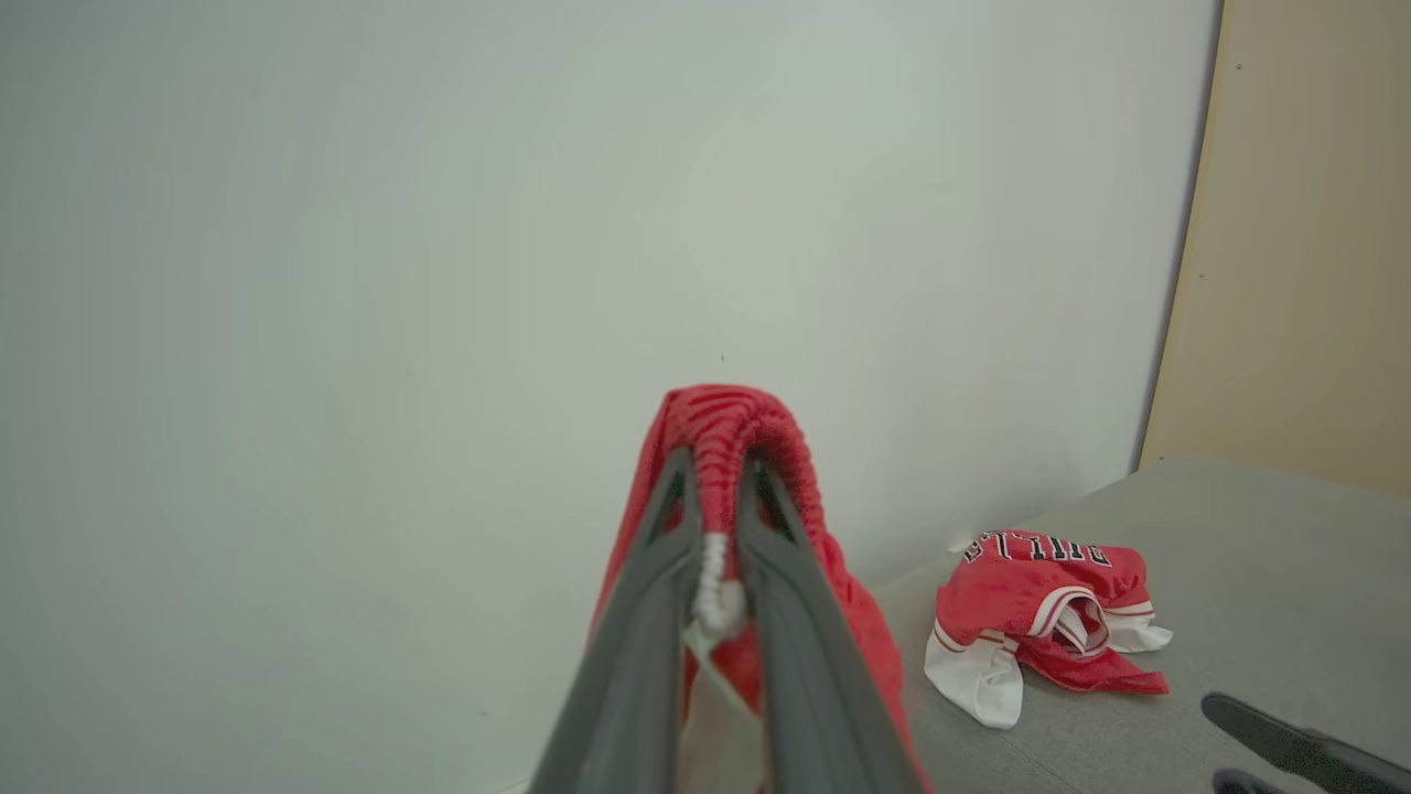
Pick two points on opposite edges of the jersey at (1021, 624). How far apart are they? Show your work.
Real size ≈ 22.6 cm
Endpoints: (926, 646), (1150, 596)
Size in pixels = √((1150 - 926)² + (646 - 596)²) = 230 px
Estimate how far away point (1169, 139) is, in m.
1.219
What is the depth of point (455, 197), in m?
0.503
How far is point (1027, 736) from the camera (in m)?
0.447
